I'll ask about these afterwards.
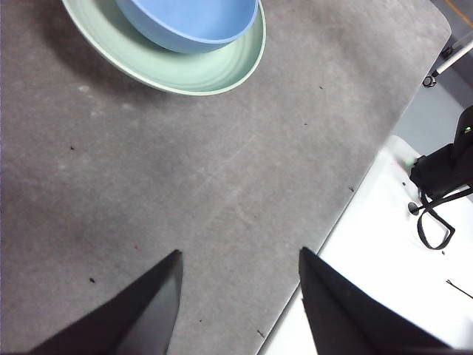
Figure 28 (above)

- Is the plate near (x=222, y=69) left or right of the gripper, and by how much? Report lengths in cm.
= left: 2.3
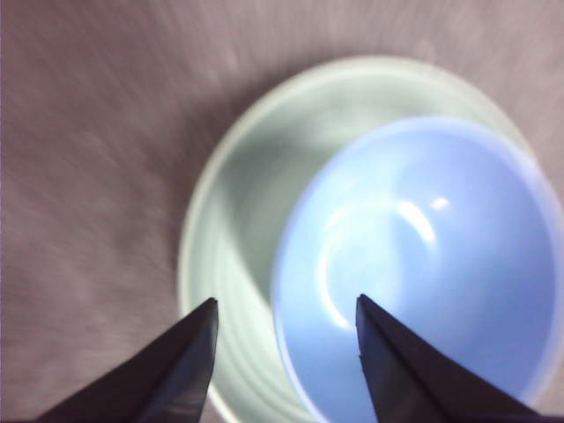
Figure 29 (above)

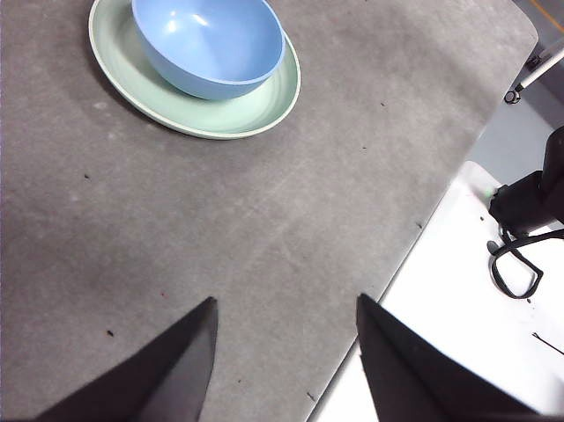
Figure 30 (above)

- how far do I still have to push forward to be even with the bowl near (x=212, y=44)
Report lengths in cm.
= 34.8
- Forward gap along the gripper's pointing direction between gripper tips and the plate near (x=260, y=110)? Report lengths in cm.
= 31.5
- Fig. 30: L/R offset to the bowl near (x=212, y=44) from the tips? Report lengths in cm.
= left: 8.0
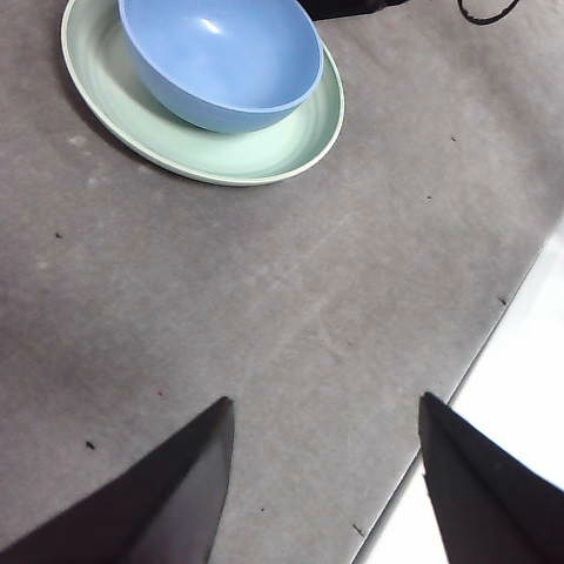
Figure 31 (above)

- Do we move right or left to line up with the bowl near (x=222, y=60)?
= left
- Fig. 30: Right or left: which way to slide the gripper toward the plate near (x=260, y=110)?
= left
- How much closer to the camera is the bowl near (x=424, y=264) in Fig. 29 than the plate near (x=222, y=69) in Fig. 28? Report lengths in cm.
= 15.9
